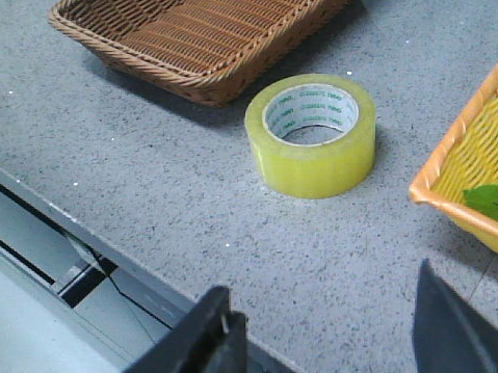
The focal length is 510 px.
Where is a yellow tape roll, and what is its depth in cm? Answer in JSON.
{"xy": [324, 169], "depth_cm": 41.0}
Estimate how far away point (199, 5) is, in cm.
64.1
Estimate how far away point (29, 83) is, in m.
0.571
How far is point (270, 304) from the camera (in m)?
0.367
